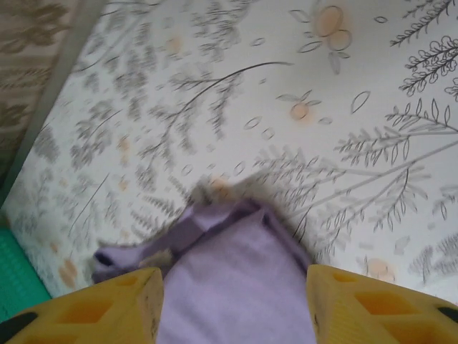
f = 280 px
Operator: In this picture, how far from the camera is the purple cloth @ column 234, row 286? (Unit: meters) Format: JSON
Robot: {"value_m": 0.184}
